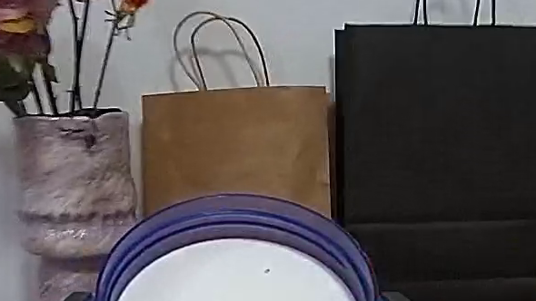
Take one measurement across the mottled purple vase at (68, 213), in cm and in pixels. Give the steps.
True size ~ 12.5 cm
Edge pixels: (19, 217), (135, 209)
Size in the image = sqrt((135 - 19)**2 + (217 - 209)**2) = 116 px
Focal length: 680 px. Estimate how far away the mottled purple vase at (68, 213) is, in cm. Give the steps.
Depth = focal length * true size / size in the image = 680 * 12.5 / 116 = 73.3 cm
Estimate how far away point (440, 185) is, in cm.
66.5
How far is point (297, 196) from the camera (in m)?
0.71
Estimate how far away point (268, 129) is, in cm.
72.3
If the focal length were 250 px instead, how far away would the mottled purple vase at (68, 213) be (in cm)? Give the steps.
Depth = focal length * true size / size in the image = 250 * 12.5 / 116 = 26.9 cm
